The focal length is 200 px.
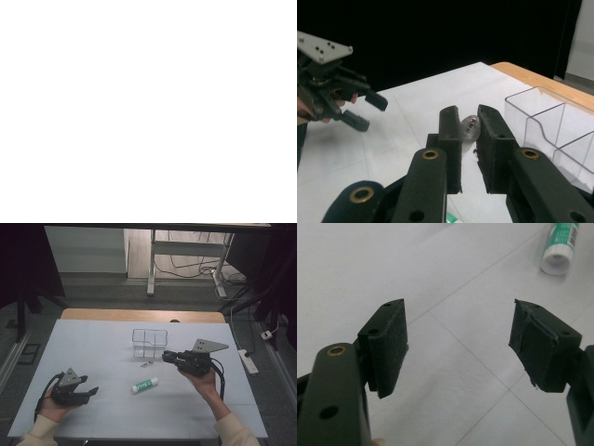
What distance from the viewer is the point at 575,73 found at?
172.8 centimetres

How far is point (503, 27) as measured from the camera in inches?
48.82

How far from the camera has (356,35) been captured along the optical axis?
85.3cm

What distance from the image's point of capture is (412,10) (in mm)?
933

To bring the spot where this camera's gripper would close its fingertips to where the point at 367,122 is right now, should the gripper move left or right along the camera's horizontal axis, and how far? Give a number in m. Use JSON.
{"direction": "left", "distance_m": 0.128}

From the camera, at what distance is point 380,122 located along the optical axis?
1.409 feet

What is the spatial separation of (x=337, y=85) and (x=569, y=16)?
71.59 inches

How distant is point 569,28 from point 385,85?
60.05 inches

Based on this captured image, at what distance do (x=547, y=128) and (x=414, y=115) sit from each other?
27.0cm

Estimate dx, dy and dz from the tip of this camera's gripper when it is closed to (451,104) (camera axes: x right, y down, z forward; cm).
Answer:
(0.3, -2.2, 34.3)

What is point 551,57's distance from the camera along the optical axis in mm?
1257

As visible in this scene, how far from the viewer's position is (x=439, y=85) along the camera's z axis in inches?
21.22

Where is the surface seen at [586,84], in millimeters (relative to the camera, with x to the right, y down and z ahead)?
(1181, -230, 1656)

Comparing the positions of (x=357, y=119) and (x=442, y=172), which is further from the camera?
(x=357, y=119)

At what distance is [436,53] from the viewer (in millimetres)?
1079

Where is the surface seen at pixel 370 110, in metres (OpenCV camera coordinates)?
(-0.175, -0.003, 0.476)

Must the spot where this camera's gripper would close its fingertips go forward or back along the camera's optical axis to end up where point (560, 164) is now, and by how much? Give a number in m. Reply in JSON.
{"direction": "forward", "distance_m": 0.084}

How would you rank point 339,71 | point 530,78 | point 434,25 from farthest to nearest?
point 434,25 → point 530,78 → point 339,71

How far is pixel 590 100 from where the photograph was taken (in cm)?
43.2

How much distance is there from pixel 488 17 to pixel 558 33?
1.378 ft

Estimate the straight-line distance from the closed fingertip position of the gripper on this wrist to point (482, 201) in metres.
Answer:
0.178

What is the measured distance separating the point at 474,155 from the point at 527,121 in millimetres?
121

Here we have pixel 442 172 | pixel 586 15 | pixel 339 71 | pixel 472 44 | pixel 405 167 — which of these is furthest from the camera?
pixel 586 15

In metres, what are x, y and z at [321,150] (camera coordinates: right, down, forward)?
(-0.228, 0.071, 0.375)

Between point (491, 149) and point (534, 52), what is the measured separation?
1.487 meters

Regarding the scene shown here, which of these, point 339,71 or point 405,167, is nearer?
point 405,167

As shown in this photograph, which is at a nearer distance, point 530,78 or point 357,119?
point 357,119
